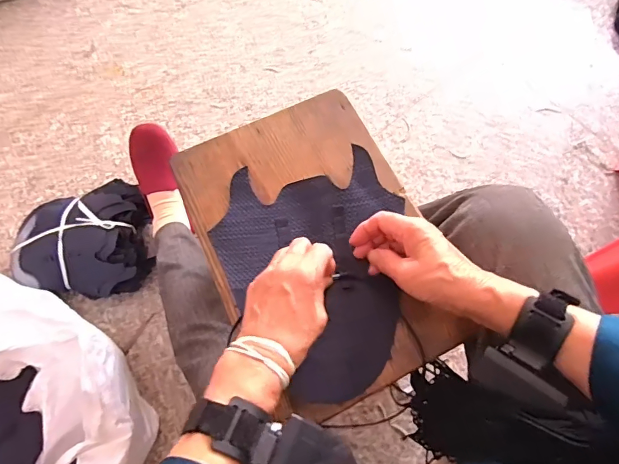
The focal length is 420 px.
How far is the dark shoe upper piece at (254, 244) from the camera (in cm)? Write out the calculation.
Opposite edges: (353, 145), (353, 398)
Real span ≈ 26.4 cm
Span in pixels = 398 - 145 = 253 px
Depth = focal length * real span / span in pixels = 420 * 26.4 / 253 = 43.8 cm
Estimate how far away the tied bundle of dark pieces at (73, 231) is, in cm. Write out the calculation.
Opposite edges: (10, 262), (155, 262)
Real span ≈ 28.4 cm
Span in pixels = 155 - 10 = 145 px
Depth = focal length * real span / span in pixels = 420 * 28.4 / 145 = 82.3 cm
